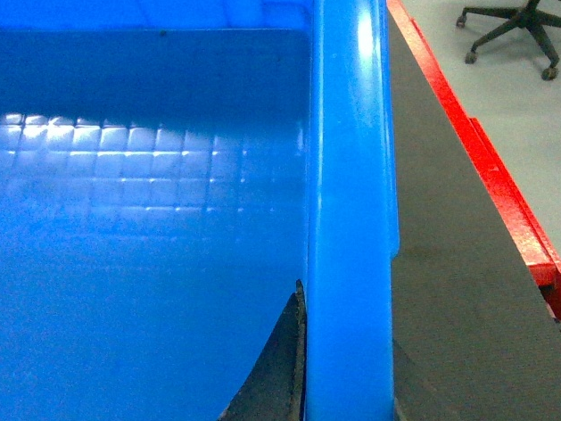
What's the z-distance of point [194, 112] from the camera? Use m.
About 0.261 m
Give me the direct distance from point [85, 61] to point [292, 185]. Use m.
About 0.193 m
nearer the camera? point [418, 223] or point [236, 293]
Point [236, 293]
how far is point [418, 223] from point [100, 321] in real life
Use m.
About 0.310 m
How far into the scene is point [85, 61], counting from the camera? Use m.
About 0.284 m
How far into the scene is point [100, 321], counting from the camera? Use m.
About 0.218 m
